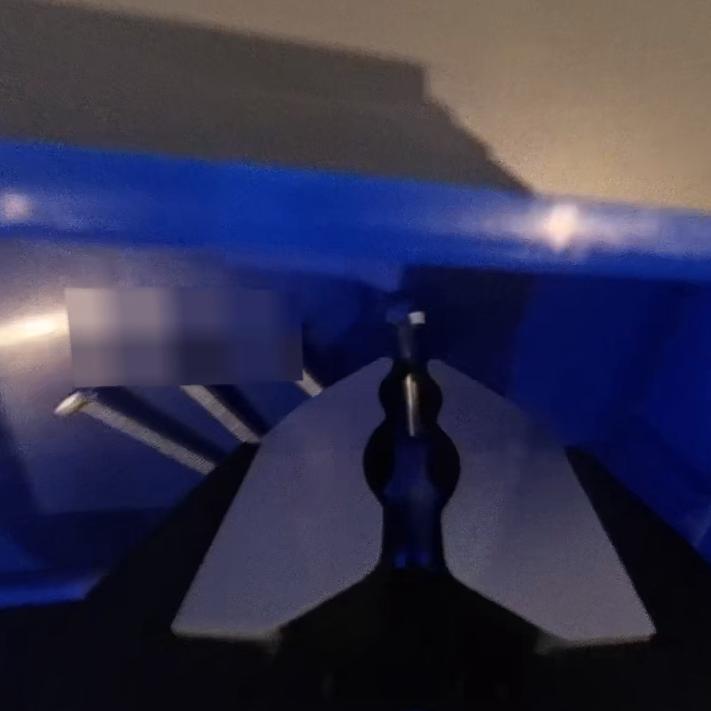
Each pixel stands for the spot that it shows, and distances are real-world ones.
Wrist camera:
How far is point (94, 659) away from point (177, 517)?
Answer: Roughly 2.3 cm.
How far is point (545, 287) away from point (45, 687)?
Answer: Roughly 13.5 cm.
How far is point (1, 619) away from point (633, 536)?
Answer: Roughly 18.7 cm.
